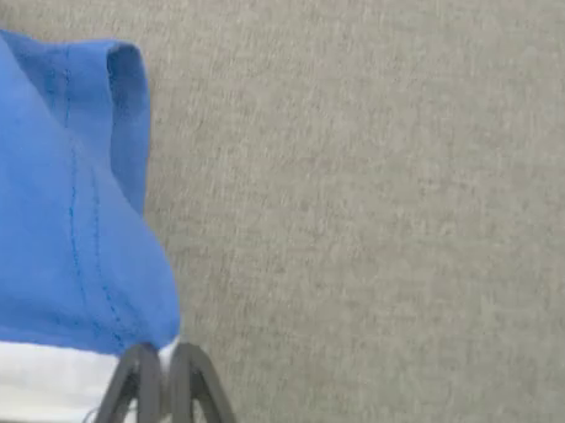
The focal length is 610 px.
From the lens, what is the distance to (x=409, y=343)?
0.185 m

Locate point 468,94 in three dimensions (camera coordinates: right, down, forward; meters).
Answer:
(0.063, -0.039, 0.237)

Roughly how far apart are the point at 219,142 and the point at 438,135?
0.242 feet

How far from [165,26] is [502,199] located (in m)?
0.135

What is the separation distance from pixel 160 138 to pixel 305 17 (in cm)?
7.7

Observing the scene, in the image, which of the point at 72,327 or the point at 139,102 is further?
the point at 139,102

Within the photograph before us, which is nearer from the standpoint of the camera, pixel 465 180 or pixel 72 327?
pixel 72 327

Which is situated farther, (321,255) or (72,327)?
(321,255)

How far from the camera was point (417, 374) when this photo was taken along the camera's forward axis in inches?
7.09

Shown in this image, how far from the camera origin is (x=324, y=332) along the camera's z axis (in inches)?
7.21

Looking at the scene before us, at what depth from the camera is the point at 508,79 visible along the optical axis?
24.3cm

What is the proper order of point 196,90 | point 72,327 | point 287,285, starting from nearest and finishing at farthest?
1. point 72,327
2. point 287,285
3. point 196,90

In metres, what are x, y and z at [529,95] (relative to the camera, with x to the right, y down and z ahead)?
(0.084, -0.039, 0.240)

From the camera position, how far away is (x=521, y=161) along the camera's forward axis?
22.3cm

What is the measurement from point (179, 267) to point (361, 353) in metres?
0.061

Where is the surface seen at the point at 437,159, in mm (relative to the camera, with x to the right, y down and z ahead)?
(50, -16, 220)

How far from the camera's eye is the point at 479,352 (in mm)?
186

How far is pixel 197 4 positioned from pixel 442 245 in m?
0.130

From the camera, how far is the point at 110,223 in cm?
15.8

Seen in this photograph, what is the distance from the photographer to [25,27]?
233 mm

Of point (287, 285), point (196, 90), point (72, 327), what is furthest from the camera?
point (196, 90)

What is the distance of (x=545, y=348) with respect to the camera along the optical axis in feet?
0.622

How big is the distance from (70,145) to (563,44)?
0.603 ft
